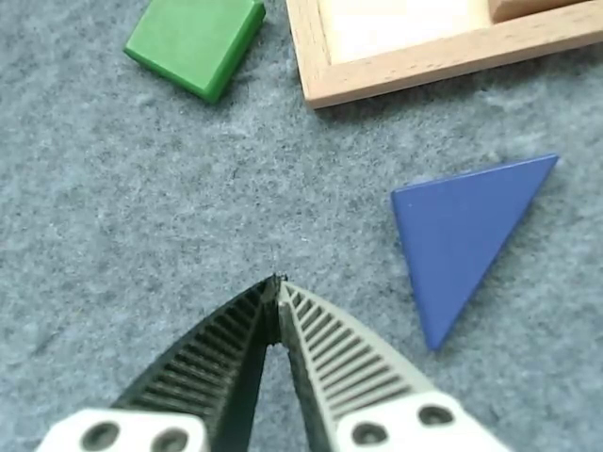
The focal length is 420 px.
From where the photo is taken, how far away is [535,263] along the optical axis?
12.3 cm

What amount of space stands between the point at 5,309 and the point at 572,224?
187 millimetres

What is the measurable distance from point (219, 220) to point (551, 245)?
10.1 cm

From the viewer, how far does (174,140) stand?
0.474ft

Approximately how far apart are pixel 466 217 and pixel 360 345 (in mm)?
51

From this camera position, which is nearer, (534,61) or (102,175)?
(534,61)

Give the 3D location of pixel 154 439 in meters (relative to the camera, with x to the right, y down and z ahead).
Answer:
(-0.023, 0.034, 0.068)

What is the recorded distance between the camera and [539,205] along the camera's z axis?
124 mm

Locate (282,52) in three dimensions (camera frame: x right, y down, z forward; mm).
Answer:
(-7, -57, 140)

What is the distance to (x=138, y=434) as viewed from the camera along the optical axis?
6.8 cm

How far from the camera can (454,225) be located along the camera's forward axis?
0.118 meters

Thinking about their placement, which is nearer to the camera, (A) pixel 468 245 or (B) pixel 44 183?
(A) pixel 468 245

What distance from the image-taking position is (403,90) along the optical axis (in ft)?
0.436

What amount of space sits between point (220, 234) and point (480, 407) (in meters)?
0.093

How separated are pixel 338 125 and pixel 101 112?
0.274 ft

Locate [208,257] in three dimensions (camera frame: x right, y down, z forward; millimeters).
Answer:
(-31, 10, 139)

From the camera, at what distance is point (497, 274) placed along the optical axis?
124mm

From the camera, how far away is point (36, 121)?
0.154 m

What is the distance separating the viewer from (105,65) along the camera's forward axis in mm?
151

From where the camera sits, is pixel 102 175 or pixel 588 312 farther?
pixel 102 175

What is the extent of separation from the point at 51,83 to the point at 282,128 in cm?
8.8
